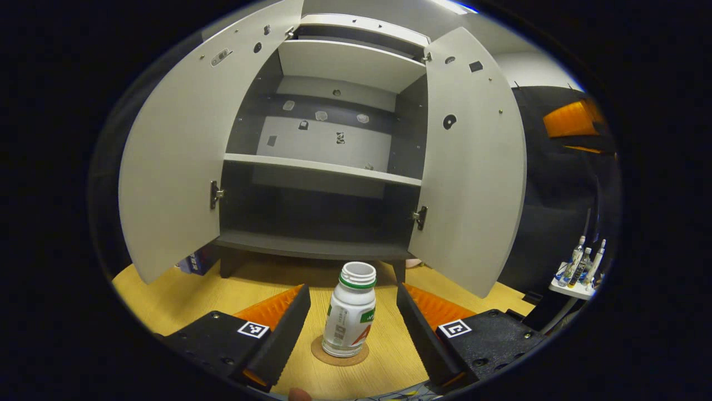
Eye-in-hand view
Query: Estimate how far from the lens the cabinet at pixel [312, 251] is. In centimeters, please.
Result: approx. 36.3 centimeters
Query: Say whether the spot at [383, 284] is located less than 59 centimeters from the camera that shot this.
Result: yep
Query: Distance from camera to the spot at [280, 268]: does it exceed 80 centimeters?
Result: nope
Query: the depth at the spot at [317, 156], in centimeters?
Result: approx. 60.8 centimeters
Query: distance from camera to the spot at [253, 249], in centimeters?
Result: approx. 31.7 centimeters
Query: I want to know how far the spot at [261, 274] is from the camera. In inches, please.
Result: approx. 15.8 inches
